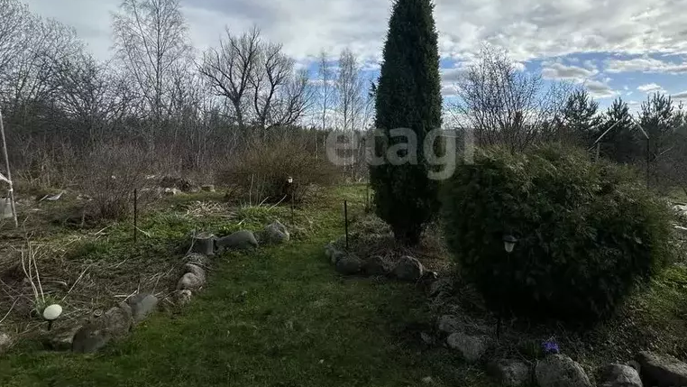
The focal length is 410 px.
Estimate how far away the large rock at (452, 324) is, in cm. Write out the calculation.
Edges: (437, 324), (463, 324)
Real size ~ 22.6 cm
Size in pixels = 463 - 437 = 26 px
Distance = focal length * real size / size in pixels = 410 * 22.6 / 26 = 356.4 cm
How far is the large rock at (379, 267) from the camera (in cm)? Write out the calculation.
Edges: (363, 265), (394, 266)
Real size ~ 37.7 cm
Size in pixels = sqrt((394 - 363)**2 + (266 - 265)**2) = 31 px
Distance = focal length * real size / size in pixels = 410 * 37.7 / 31 = 498.6 cm
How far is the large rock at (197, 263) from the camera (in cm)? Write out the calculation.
Edges: (183, 259), (209, 267)
Real size ~ 34.0 cm
Size in pixels = sqrt((209 - 183)**2 + (267 - 259)**2) = 27 px
Distance = focal length * real size / size in pixels = 410 * 34.0 / 27 = 516.3 cm
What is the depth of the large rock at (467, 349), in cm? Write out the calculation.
Edges: (447, 345), (488, 345)
Real size ~ 32.2 cm
Size in pixels = 488 - 447 = 41 px
Distance = focal length * real size / size in pixels = 410 * 32.2 / 41 = 322.0 cm
